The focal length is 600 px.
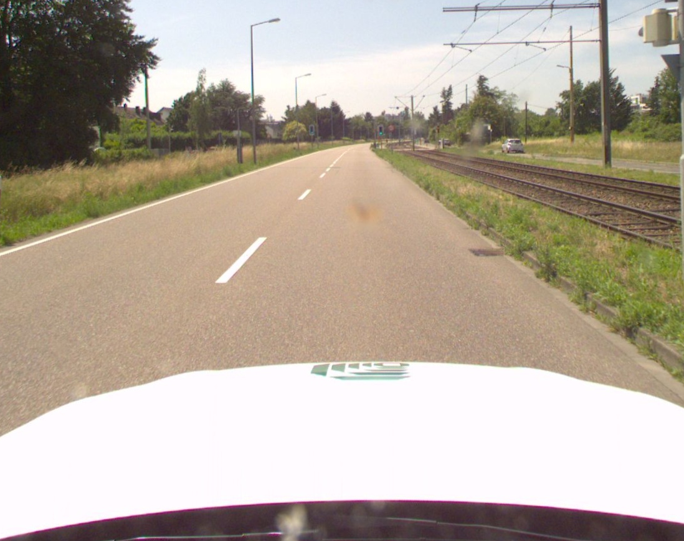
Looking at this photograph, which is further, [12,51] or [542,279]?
[12,51]

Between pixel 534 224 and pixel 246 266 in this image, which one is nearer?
pixel 246 266

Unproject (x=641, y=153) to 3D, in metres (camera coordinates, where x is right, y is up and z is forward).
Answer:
(19.44, 7.38, 38.18)

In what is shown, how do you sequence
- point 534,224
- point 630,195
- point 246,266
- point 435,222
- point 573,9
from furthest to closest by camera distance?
point 573,9 > point 630,195 > point 435,222 > point 534,224 > point 246,266

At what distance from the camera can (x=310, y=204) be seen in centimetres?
1454

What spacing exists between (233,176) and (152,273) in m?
19.4

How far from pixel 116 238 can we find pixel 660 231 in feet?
33.0

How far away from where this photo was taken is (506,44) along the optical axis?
84.4 feet

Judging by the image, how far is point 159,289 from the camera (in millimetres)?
6515

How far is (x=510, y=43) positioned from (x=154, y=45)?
65.4ft

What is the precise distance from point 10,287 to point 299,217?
6.05m

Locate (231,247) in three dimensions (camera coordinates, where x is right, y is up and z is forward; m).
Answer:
(-1.60, 0.35, 8.90)

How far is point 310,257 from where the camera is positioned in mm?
8068

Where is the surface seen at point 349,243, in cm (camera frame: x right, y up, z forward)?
(10, 41, 901)

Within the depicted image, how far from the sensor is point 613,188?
765 inches

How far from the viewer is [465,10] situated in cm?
2548

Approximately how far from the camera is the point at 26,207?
12511 mm

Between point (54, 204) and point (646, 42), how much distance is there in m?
12.5

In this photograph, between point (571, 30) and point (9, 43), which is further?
point (571, 30)

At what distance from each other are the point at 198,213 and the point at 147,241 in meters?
3.53

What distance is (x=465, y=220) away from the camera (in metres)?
11.3

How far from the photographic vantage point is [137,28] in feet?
110

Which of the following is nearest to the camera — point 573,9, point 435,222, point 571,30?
point 435,222
